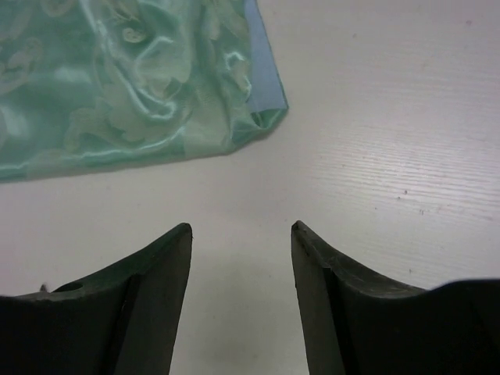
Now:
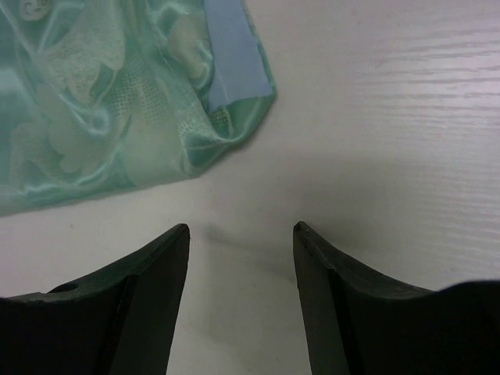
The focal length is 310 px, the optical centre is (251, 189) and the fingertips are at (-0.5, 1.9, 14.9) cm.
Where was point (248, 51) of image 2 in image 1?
[274, 85]
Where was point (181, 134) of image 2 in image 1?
[233, 121]
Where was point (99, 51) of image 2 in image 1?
[174, 69]
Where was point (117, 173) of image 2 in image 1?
[176, 144]
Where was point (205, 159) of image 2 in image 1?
[241, 140]
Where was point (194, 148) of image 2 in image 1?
[239, 130]
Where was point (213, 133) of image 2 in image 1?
[253, 122]
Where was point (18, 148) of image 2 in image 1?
[76, 124]
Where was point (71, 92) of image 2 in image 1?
[150, 89]
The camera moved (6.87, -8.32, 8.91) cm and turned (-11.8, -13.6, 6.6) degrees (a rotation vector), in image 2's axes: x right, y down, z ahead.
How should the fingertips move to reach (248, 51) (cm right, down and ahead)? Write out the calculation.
Same point in image 1: (274, 85)
Lens distortion: small
With the camera's turn undone = (274, 85) rotated by (11.8, 13.6, -6.6) degrees = (339, -7)
Shift in x = 339 - 248 = 91 px
Pixels from centre = 339 - 251 = 88 px
Depth = (focal length * move right - pixels from centre * move ahead) / shift = (310 * 6.87 - 88 * 8.91) / 91 = (2129.7 - 784.08) / 91 = 1345.62 / 91 = 14.8 cm
Right of the camera = (x - centre x) * depth / focal length = (248 - 251) * 14.8 / 310 = -0.1 cm
Down from the camera = (y - centre y) * depth / focal length = (51 - 189) * 14.8 / 310 = -6.6 cm
Offset = (right, down, depth) - fingertips = (-0.1, -6.6, 14.8) - (-0.5, 1.9, 14.9) = (0.4, -8.5, -0.1) cm
Would closing now pinch that exact spot? no
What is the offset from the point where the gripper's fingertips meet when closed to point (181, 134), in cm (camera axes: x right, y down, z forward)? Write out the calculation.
Same point in image 1: (233, 121)
Lens distortion: small
With the camera's turn undone = (233, 121) rotated by (11.8, 13.6, -6.6) degrees = (296, 47)
Shift in x = 296 - 181 = 115 px
Pixels from centre = 296 - 251 = 45 px
Depth = (focal length * move right - pixels from centre * move ahead) / shift = (310 * 6.87 - 45 * 8.91) / 115 = (2129.7 - 400.95) / 115 = 1728.75 / 115 = 15.0 cm
Right of the camera = (x - centre x) * depth / focal length = (181 - 251) * 15.0 / 310 = -3.4 cm
Down from the camera = (y - centre y) * depth / focal length = (134 - 189) * 15.0 / 310 = -2.7 cm
Offset = (right, down, depth) - fingertips = (-3.4, -2.7, 15.0) - (-0.5, 1.9, 14.9) = (-2.9, -4.6, 0.1) cm
Would closing now pinch that exact spot? no
